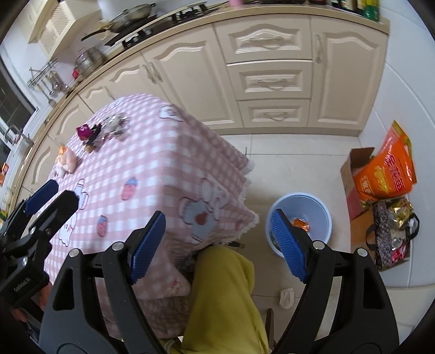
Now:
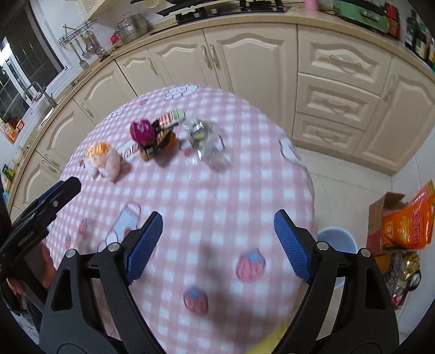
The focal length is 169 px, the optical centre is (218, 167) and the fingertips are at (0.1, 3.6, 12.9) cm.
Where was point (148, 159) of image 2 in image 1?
[91, 151]
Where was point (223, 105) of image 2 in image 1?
[134, 102]
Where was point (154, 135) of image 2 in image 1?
[91, 132]
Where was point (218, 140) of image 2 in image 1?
[126, 124]
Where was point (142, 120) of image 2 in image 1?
[84, 125]
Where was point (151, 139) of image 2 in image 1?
[89, 135]
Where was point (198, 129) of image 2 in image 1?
[112, 120]
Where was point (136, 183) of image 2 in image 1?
[84, 168]
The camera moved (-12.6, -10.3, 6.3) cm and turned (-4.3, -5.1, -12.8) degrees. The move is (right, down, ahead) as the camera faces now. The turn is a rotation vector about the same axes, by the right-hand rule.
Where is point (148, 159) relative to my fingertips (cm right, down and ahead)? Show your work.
In image 1: (91, 151)
Lens distortion: too large to triangulate
Estimated depth ~ 23.8 cm
Right of the camera ~ -10.6 cm
Down from the camera ~ -1.2 cm
Offset = (right, down, depth) - fingertips = (-10.6, -1.2, 23.8) - (0.1, 3.6, 12.9) = (-10.7, -4.8, 10.9) cm
If I closed now, would that point be between the fingertips? no
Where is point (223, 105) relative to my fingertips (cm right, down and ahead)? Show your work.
In image 1: (134, 102)
Lens distortion: too large to triangulate
Estimated depth ~ 26.1 cm
Right of the camera ~ 0.7 cm
Down from the camera ~ -10.0 cm
Offset = (right, down, depth) - fingertips = (0.7, -10.0, 26.1) - (0.1, 3.6, 12.9) = (0.6, -13.6, 13.2) cm
If I closed now, would that point be between the fingertips? no
